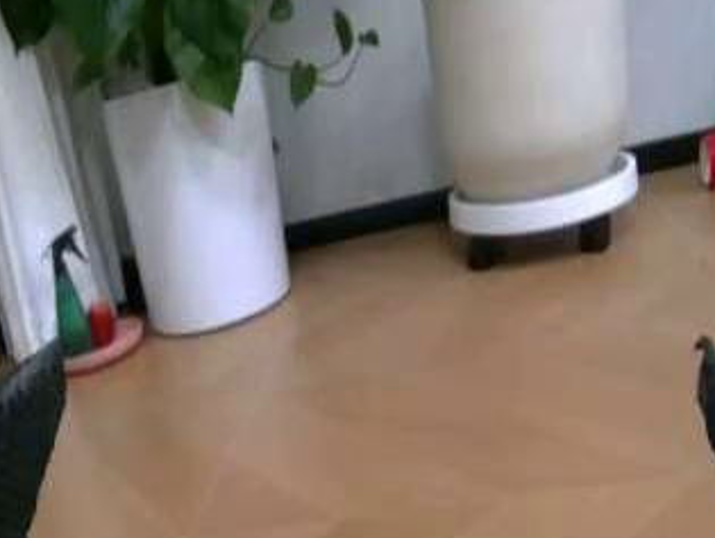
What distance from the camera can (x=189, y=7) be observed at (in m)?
1.475

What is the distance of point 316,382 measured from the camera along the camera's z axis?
1282mm

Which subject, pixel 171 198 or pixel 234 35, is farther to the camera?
pixel 171 198

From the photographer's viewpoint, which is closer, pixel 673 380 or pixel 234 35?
pixel 673 380

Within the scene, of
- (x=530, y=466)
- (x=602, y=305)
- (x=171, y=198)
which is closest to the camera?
(x=530, y=466)

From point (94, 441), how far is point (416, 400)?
0.575m

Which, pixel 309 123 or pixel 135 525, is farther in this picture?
pixel 309 123

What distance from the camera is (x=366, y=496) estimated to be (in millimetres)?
931

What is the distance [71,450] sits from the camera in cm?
125.4

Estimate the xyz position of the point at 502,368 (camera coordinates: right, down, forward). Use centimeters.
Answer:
(22.5, 11.9, 117.1)

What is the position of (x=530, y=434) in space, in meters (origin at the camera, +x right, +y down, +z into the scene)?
(0.224, 0.164, 0.977)

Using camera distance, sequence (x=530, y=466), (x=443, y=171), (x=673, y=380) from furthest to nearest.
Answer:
(x=443, y=171) → (x=673, y=380) → (x=530, y=466)

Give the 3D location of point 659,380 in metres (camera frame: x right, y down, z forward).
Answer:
(0.411, 0.116, 1.034)

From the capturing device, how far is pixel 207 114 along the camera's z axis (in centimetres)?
158.4

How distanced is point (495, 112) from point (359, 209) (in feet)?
2.248

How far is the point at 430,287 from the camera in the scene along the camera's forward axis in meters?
1.600

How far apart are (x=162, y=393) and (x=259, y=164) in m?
0.485

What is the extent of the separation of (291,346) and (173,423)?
0.297 meters

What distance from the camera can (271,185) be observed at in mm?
1736

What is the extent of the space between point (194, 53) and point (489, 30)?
1.899 feet

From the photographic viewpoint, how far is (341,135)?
2.092 metres

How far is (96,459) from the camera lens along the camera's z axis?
3.921 feet

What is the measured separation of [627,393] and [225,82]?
2.928ft
